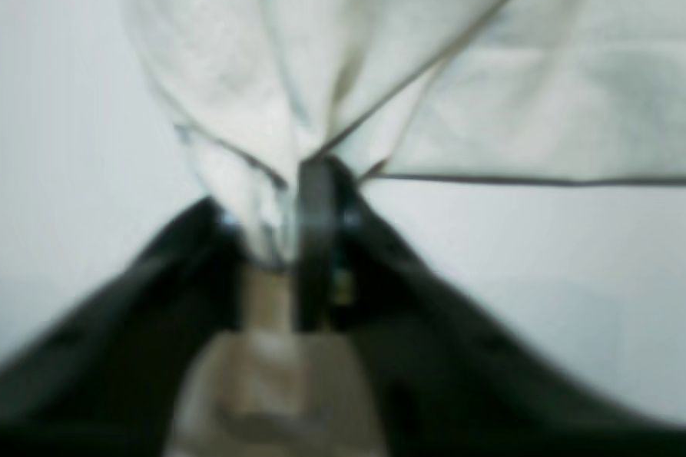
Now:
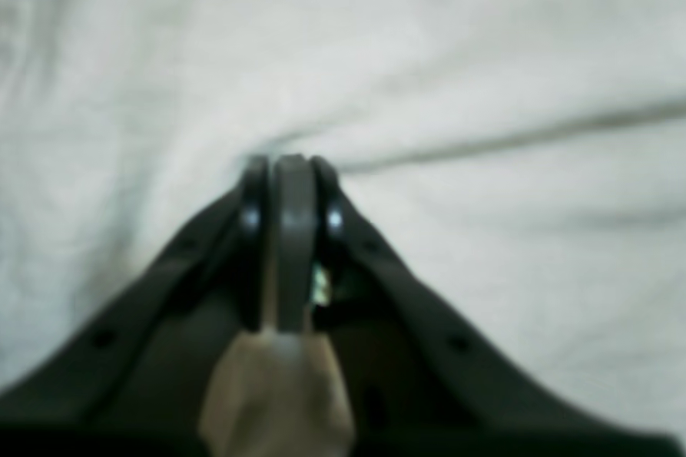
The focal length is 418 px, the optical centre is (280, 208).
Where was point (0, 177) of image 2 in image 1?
out of view
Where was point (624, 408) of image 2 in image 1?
[454, 273]
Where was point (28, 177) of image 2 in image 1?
out of view
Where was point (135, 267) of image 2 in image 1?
out of view
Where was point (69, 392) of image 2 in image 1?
on the gripper
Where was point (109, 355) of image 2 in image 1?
on the gripper
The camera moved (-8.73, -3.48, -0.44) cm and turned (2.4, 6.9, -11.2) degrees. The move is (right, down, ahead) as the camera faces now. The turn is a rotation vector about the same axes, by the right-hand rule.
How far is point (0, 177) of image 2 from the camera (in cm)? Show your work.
Match in image 1: out of view, so can't triangulate
Estimated depth ≈ 12.1 cm
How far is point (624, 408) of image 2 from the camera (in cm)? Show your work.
Match in image 1: (454, 273)
Lens distortion: small
Without the rotation = (454, 273) rotated by (-2.4, -6.9, 11.2) degrees = (382, 315)
Parallax in x = 382 - 624 = -242 px
Pixels from centre = 382 - 280 = 102 px
Depth = (focal length · move right - pixels from centre · move ahead) / parallax = (418 · (-8.73) - 102 · (-0.44)) / (-242) = (-3649.14 - (-44.88)) / (-242) = -3604.26 / (-242) = 14.9 cm
